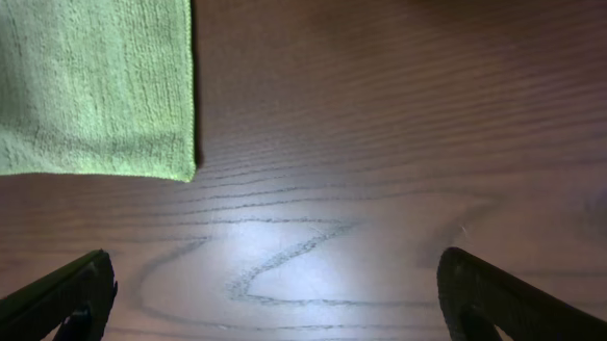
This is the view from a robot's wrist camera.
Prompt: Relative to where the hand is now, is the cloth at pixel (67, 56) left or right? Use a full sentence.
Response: Aligning the TCP with the cloth at pixel (67, 56) requires a shift to the left.

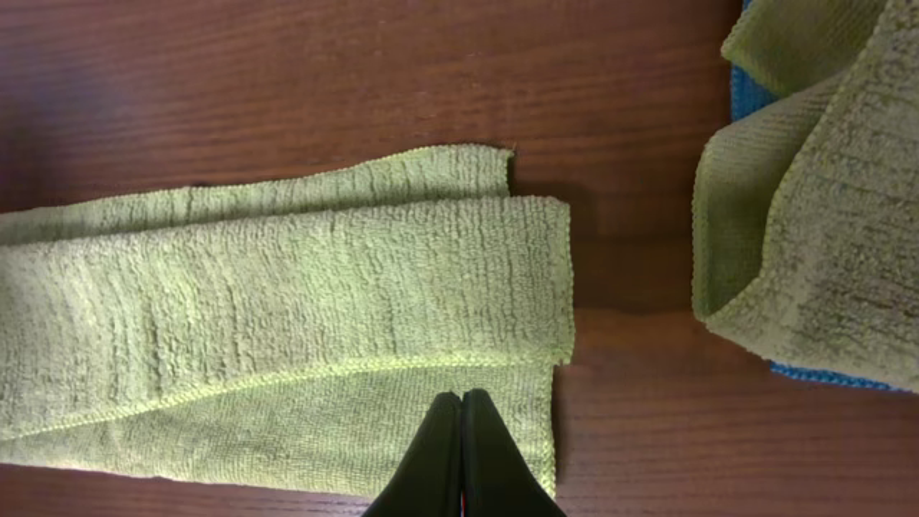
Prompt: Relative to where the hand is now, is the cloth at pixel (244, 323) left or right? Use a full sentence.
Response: Aligning the TCP with the cloth at pixel (244, 323) requires a shift to the left.

